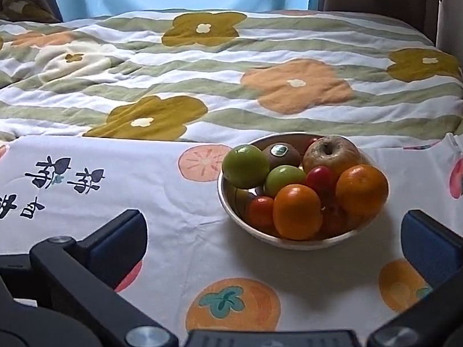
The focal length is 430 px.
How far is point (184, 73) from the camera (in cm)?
117.8
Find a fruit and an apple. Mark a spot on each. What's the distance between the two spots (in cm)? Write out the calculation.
Fruit: pixel (297, 205), depth ≈ 42.3 cm
Apple: pixel (336, 153), depth ≈ 49.3 cm
Offset in the image plane ≈ 6.7 cm
Depth offset = 49.3 - 42.3 = 7.0 cm
Distance = √(offset in the image plane² + depth offset²) = √(6.7² + 7.0²) = 9.7 cm
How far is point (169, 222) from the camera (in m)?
0.49
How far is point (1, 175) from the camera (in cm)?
54.1
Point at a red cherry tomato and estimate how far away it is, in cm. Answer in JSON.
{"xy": [259, 212], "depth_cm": 45.5}
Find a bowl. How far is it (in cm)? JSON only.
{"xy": [228, 197], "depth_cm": 48.9}
